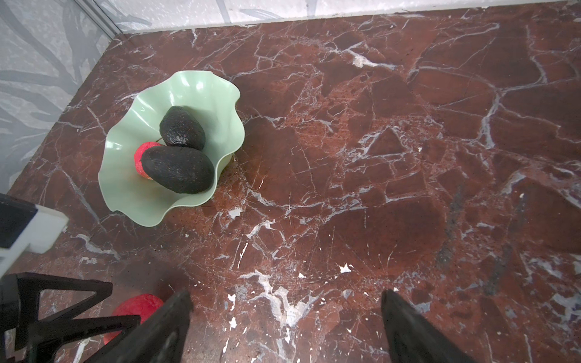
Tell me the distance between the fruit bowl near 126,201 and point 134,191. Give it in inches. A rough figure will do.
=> 1in
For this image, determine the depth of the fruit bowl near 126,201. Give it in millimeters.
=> 278mm
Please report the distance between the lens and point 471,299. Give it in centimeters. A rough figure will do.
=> 19cm
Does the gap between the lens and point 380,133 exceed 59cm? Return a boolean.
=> false
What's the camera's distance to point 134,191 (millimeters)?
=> 300mm
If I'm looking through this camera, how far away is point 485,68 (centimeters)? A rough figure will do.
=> 27cm
